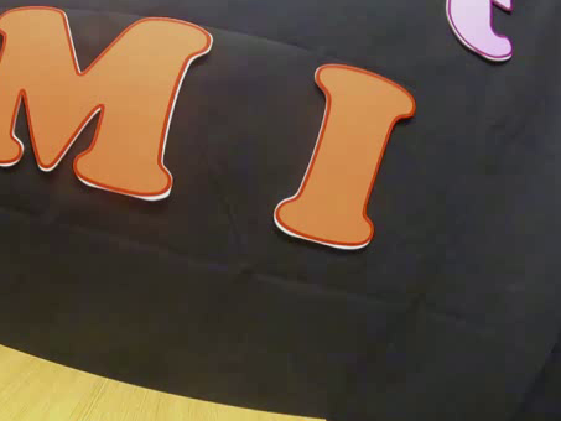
- Checking: how far is the spot at pixel (212, 34) from the spot at pixel (45, 162), in centimetres? Digits only.
= 32.7
- How far from the spot at pixel (118, 315) is the spot at pixel (327, 358), in centimetres? Digits only.
= 36.2
- Checking: how far is the spot at pixel (212, 34) from my camera right now, in centimetres? Digits only.
= 54.5
- please estimate depth for the spot at pixel (183, 370)
In centimetres, please. Digits only.
= 62.5
- Which is farther out, the spot at pixel (118, 315) or the spot at pixel (519, 328)?
= spot at pixel (519, 328)
